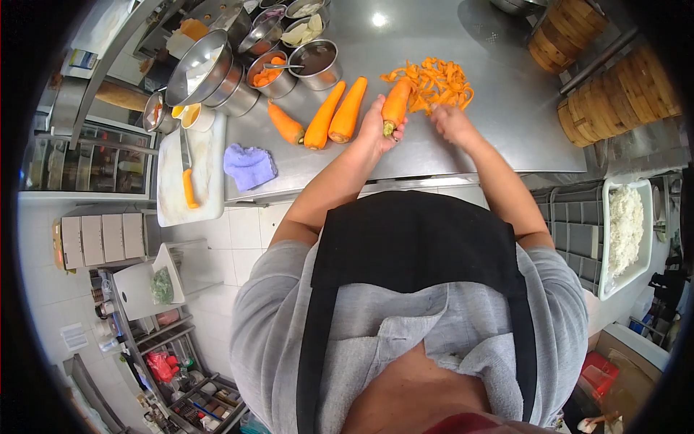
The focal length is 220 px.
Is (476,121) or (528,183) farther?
(528,183)

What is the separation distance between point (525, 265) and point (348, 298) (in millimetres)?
180

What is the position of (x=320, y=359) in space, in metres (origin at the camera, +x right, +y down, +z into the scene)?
(-0.027, 0.103, 0.137)

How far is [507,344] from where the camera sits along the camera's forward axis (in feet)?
0.384

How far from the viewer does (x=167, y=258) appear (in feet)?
3.571

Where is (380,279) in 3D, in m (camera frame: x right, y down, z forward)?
(0.018, 0.051, 0.180)

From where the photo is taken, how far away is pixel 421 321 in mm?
137

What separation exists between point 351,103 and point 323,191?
22.7 cm

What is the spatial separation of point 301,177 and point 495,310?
468mm

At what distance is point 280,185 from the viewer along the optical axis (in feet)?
1.672

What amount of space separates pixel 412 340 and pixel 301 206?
0.280m

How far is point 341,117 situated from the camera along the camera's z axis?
0.434 metres

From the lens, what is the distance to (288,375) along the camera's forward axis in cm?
13.0

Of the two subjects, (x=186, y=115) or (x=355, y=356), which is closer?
(x=355, y=356)

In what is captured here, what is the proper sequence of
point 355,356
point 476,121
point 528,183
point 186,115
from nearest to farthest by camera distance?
point 355,356, point 476,121, point 186,115, point 528,183

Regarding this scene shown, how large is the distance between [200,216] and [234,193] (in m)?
0.143

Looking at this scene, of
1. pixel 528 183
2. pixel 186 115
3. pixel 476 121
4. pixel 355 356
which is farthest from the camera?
pixel 528 183

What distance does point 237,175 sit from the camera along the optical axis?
494 mm

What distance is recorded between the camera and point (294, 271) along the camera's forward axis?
219 mm

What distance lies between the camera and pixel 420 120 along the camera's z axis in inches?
18.39

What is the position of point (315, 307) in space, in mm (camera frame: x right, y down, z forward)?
(-34, 72, 168)

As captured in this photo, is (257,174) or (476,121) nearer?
(476,121)

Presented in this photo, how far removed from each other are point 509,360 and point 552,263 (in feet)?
0.484
